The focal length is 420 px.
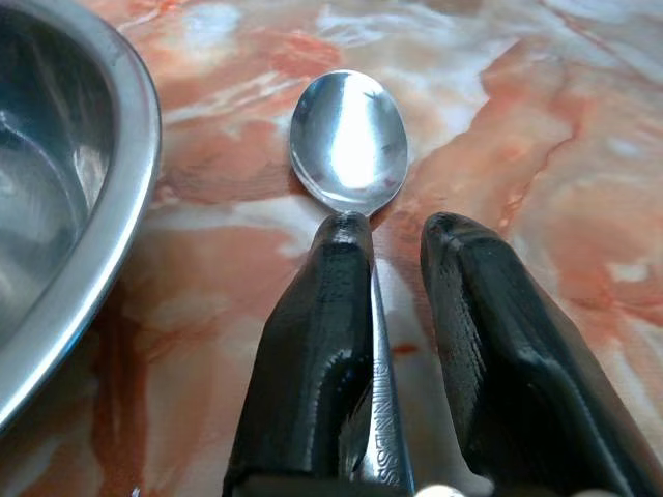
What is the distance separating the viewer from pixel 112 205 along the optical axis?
0.068 metres

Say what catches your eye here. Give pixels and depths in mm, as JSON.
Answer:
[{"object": "spoon", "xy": [350, 139], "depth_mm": 143}]

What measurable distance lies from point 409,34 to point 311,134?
0.347ft

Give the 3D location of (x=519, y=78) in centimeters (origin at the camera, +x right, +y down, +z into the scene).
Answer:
(8.7, -7.7, 19.5)

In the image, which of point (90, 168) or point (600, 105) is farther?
point (600, 105)

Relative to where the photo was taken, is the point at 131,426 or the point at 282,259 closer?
the point at 131,426

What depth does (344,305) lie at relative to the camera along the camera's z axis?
0.065m

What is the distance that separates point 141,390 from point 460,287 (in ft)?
0.237

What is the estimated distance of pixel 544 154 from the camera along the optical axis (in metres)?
0.158

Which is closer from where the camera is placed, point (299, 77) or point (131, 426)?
point (131, 426)

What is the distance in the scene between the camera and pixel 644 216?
0.141 metres

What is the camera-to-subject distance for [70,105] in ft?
0.357

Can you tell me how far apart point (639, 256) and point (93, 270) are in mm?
145

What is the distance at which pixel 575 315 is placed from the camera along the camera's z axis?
0.113m

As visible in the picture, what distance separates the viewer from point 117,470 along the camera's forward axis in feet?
0.274

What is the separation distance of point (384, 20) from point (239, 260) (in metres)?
0.170

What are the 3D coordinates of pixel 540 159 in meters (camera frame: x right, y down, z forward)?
(0.077, -0.031, 0.155)

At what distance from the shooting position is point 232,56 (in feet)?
0.600
